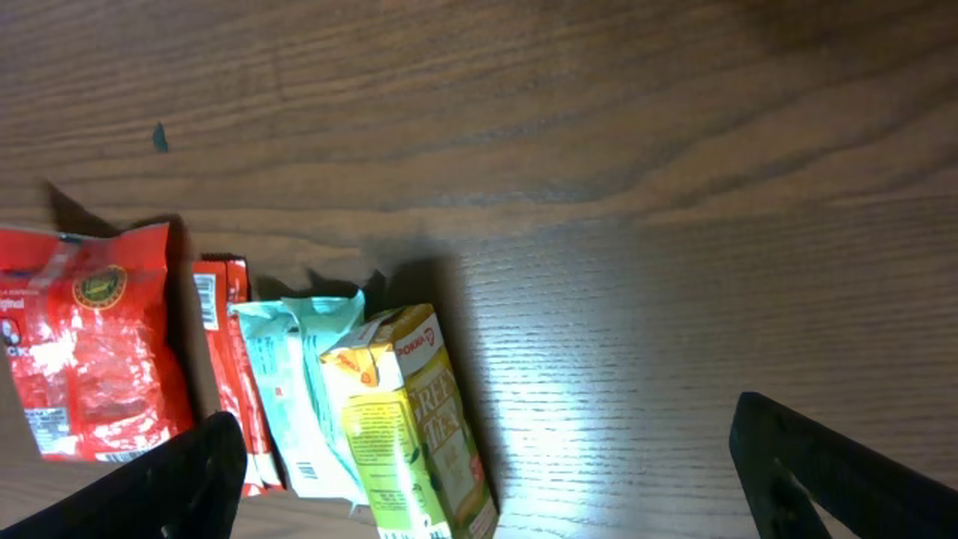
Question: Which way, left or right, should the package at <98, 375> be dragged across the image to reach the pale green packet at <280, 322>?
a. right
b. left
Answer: a.

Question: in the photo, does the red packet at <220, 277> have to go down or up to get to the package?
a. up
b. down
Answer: b.

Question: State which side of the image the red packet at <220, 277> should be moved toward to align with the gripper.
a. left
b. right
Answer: b.

